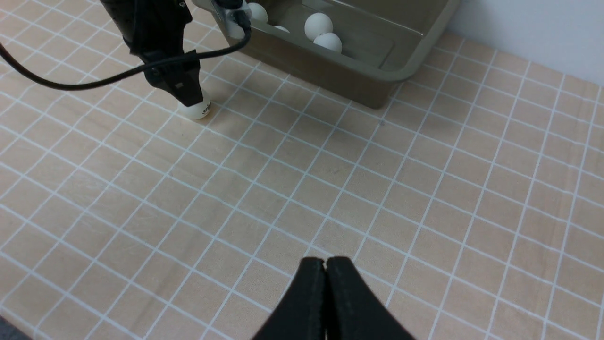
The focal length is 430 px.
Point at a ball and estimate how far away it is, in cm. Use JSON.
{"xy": [317, 25], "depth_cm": 58.6}
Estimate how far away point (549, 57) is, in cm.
59.6
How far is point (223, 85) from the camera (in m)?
0.579
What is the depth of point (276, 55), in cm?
56.0
